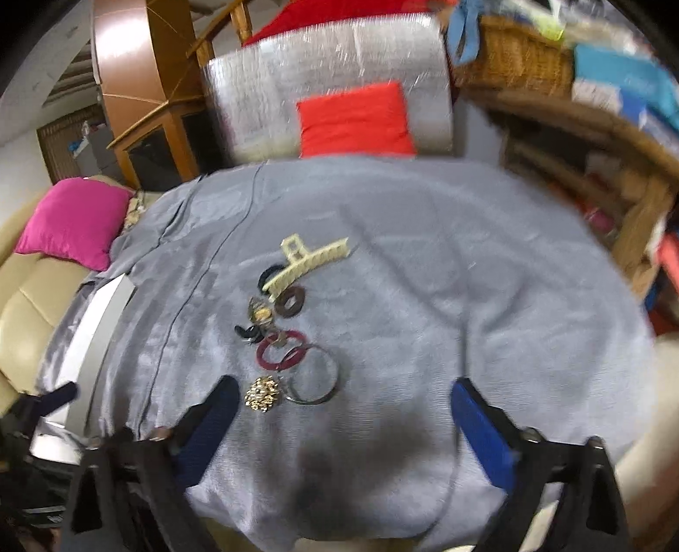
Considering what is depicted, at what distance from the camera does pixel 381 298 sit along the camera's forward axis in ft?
0.981

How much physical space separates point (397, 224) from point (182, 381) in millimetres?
390

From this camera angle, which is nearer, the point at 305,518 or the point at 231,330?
the point at 305,518

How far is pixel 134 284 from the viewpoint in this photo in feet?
1.561

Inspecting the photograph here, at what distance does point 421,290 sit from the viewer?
0.979 ft

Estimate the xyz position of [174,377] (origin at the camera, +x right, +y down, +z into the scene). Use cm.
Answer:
(-20.9, 12.3, 27.2)

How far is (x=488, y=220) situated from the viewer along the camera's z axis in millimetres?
397

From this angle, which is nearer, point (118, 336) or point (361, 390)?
point (361, 390)

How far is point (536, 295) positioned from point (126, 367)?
22.14 inches

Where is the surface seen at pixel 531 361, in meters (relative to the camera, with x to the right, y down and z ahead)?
(0.184, 0.077, 0.198)

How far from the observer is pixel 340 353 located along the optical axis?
0.257 m

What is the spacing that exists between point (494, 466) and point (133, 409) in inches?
15.35

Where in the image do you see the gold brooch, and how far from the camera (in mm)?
(263, 394), 229 mm

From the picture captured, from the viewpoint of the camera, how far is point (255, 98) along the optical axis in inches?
36.05

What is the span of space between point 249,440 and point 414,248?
315mm

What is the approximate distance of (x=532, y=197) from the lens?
46.3 centimetres

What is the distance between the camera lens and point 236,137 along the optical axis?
3.421ft

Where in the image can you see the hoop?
[315,377]

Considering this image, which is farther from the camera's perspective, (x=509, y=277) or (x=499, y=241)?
(x=499, y=241)
